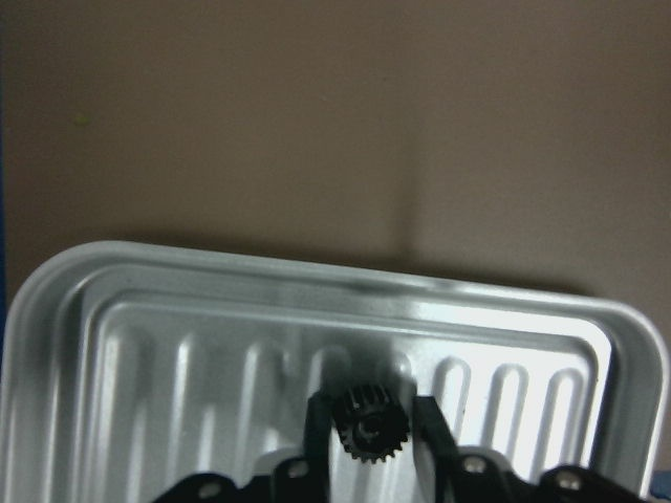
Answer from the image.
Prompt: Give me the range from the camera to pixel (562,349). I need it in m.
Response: Its depth is about 0.163 metres.

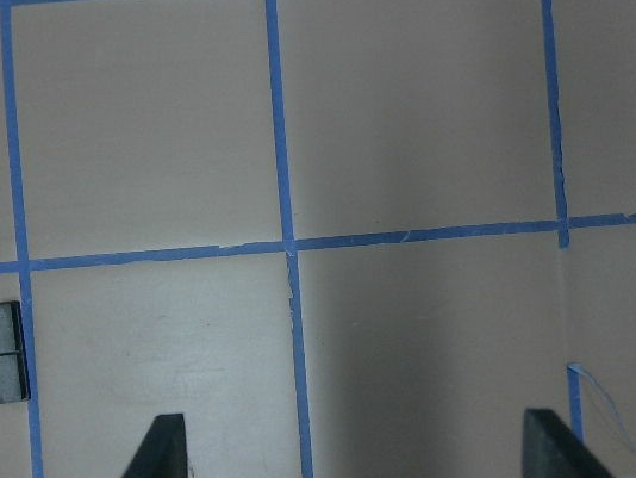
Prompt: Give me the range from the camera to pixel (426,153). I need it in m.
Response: Its depth is about 0.490 metres.

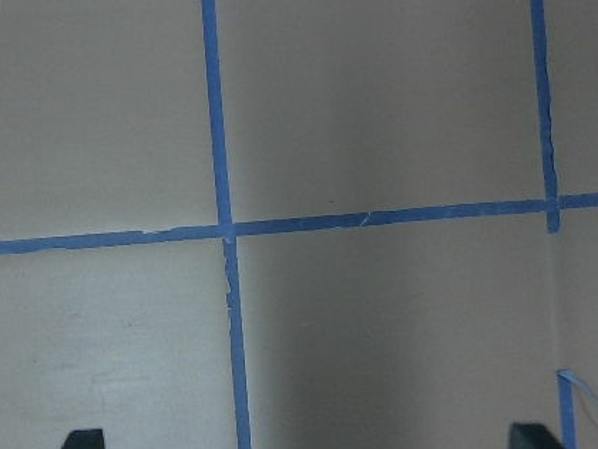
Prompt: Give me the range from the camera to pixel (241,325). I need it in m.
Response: Its depth is about 0.492 metres.

